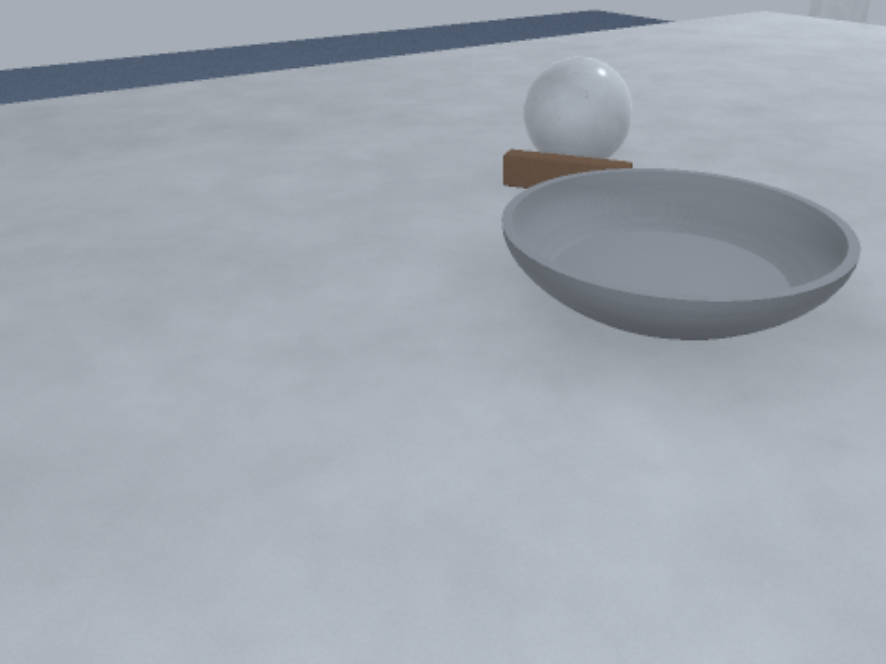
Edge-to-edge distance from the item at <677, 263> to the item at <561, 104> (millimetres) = 65
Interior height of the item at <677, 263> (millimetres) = 25
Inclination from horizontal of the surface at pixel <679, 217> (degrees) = 43
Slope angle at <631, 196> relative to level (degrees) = 56
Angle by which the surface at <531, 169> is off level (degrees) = 90
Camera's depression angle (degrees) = 30
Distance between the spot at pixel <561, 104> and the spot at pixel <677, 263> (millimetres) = 142
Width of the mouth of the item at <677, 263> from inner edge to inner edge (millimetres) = 137
